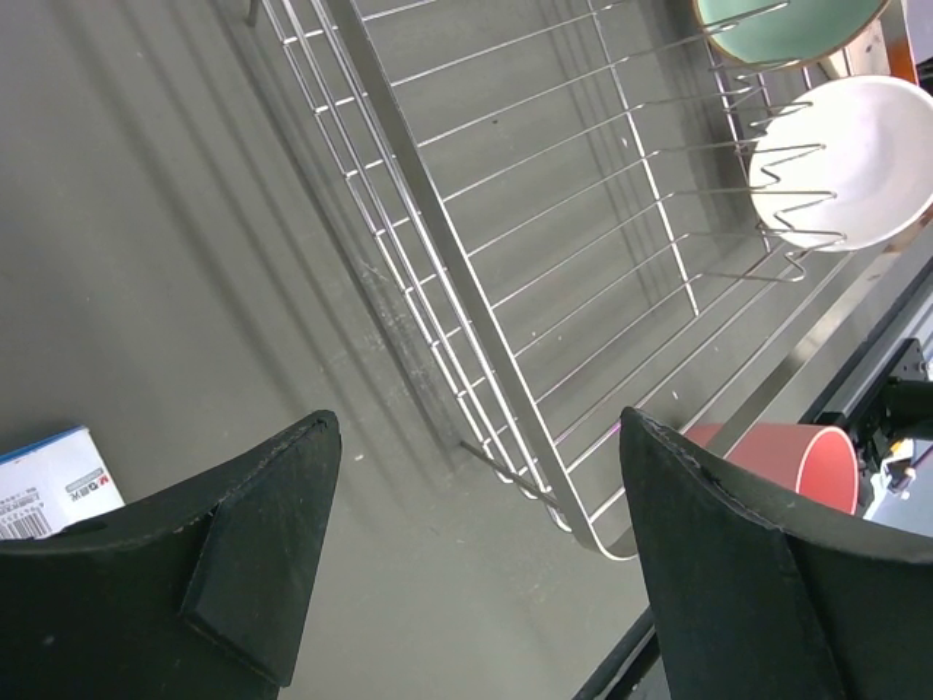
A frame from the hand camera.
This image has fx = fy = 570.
Suppose the image is cut down the middle and the two halves trade places. Would the pink cup at 785,455 then sit in the left-hand half?
(A) no (B) yes
(B)
Sweeping right in the camera image, does the gripper travel away from or toward the pink cup at 785,455?
(A) away from (B) toward
(B)
Which way should I slide the crop box to centre the glossy white plate at 860,131, right or left?
(A) right (B) left
(A)
Could the gripper sweep through the whole right half of the photo and hit the glossy white plate at 860,131?
(A) no (B) yes
(B)
